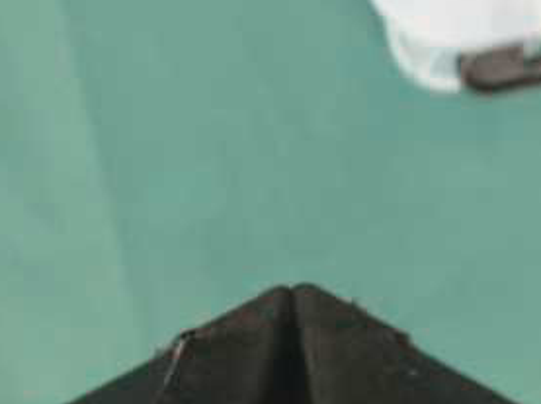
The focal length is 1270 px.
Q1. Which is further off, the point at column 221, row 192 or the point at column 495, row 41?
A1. point at column 221, row 192

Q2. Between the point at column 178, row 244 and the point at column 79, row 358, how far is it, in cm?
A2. 6

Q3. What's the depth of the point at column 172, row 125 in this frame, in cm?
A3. 46

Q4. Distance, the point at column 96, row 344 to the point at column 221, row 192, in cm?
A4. 7

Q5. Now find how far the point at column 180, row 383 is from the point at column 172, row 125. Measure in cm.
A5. 35

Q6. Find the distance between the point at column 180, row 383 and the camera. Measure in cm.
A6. 11

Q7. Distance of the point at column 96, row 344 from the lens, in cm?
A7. 46

